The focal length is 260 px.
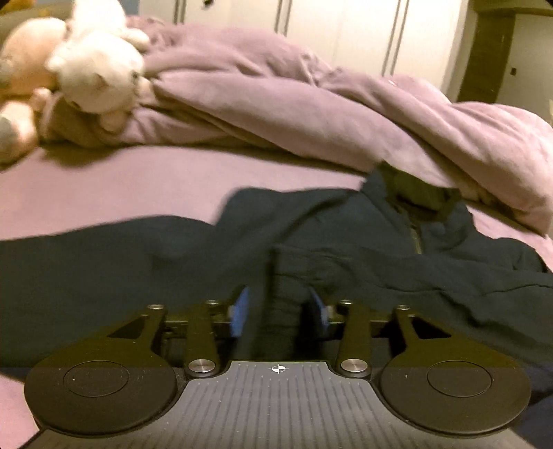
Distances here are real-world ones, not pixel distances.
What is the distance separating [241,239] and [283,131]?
0.246m

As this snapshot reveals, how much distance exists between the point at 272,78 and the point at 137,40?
11.41 inches

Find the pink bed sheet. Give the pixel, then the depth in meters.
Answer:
(121, 186), 0.330 meters

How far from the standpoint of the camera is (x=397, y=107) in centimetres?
39.0

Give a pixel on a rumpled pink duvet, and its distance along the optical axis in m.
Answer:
(311,114), 0.387 m

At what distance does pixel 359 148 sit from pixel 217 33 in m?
0.430

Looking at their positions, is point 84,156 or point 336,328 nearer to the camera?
point 336,328

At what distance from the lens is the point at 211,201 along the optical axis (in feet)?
1.067

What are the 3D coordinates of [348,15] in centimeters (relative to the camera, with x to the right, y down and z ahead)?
(50.8, -150.0, 128.8)

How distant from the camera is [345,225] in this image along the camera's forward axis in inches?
10.20

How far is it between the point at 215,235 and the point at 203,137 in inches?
11.14

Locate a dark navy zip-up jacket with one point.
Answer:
[345, 241]

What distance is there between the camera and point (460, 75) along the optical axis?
87.82 inches

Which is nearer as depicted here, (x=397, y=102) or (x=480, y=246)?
(x=480, y=246)

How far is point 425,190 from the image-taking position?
35.5 centimetres

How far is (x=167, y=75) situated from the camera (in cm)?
40.5

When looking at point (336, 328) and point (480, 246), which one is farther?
point (480, 246)

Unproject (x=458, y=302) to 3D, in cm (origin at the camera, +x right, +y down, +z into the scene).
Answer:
(17.6, 6.9, 19.5)

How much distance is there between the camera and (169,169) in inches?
14.83

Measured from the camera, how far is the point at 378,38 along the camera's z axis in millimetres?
1355
